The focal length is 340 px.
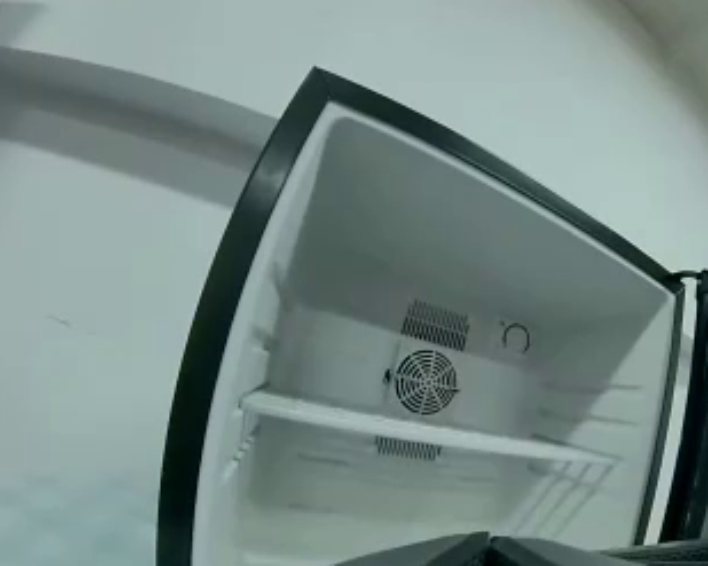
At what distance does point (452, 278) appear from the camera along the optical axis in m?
0.395

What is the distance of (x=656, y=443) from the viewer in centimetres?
21.5

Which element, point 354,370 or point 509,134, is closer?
point 354,370

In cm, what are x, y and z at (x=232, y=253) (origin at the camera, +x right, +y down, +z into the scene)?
(-6.6, -1.7, 20.3)

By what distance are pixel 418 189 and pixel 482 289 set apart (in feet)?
0.594

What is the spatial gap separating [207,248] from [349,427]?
0.645 metres

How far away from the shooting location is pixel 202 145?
82.7 centimetres

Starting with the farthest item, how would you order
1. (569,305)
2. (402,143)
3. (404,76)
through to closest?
(404,76), (569,305), (402,143)

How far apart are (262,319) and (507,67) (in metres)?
1.025

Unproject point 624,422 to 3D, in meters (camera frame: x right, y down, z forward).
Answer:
(0.266, 0.138, 0.256)

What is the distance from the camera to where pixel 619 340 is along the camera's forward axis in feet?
0.985

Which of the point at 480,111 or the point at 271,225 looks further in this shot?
the point at 480,111

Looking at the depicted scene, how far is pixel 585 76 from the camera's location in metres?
0.959

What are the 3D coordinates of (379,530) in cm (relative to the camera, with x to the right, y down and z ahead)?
(0.9, 28.6, 35.3)

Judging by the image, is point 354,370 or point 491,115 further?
point 491,115

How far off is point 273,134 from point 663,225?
1.241 meters

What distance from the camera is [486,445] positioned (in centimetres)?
23.7

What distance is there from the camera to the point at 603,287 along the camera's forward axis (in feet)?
0.949

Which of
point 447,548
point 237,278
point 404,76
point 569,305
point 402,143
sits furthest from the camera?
point 404,76

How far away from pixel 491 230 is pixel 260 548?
40.6 cm

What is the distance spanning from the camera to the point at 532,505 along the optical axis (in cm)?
33.7

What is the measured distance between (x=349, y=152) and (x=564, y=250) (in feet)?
0.635

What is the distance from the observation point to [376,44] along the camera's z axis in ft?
2.665
